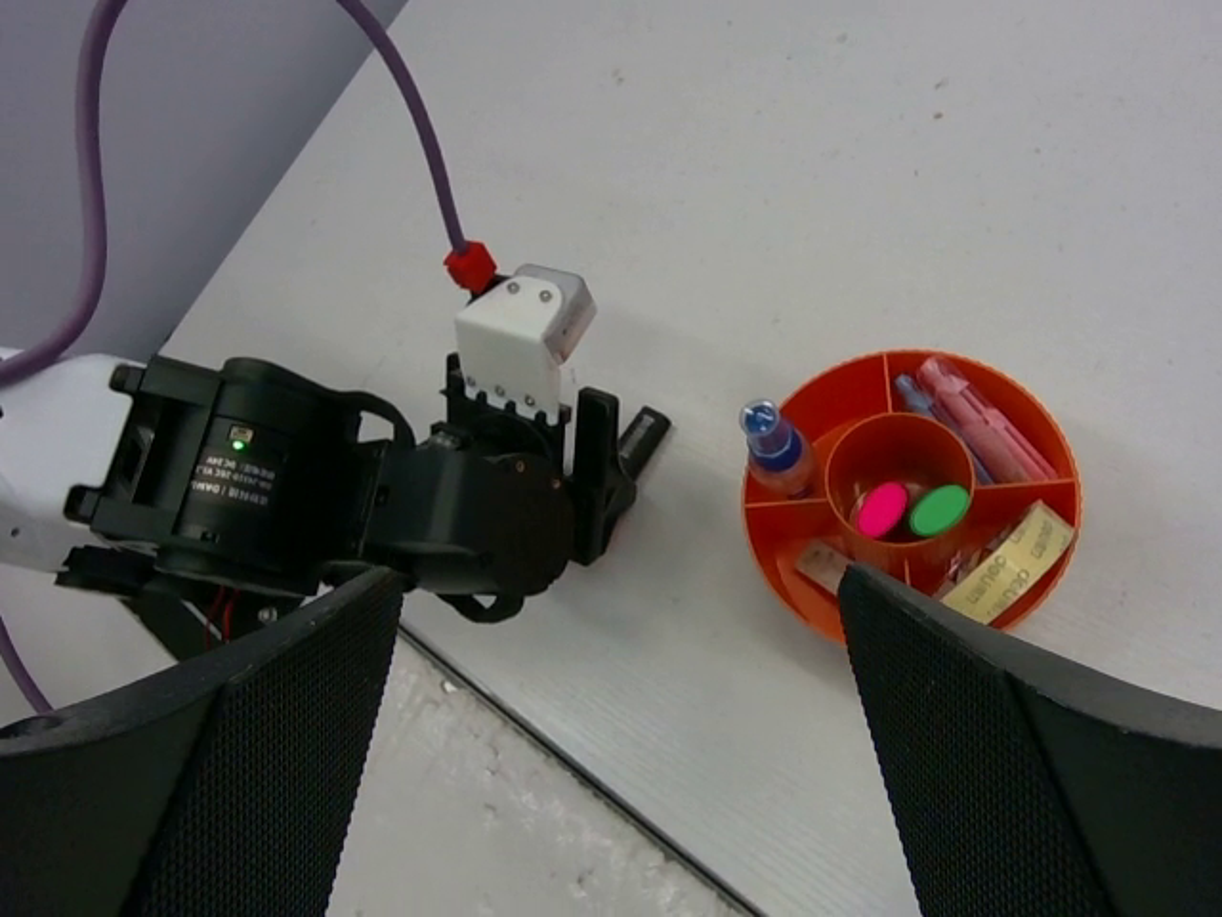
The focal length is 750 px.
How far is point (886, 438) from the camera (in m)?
0.347
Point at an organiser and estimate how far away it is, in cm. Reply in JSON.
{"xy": [867, 440], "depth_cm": 34.8}
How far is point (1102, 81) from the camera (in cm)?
47.8
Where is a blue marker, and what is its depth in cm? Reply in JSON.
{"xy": [909, 386], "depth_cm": 37.6}
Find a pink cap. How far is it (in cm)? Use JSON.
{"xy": [881, 511], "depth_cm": 31.5}
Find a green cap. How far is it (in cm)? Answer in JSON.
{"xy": [940, 511], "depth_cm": 30.6}
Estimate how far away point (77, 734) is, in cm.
6.8
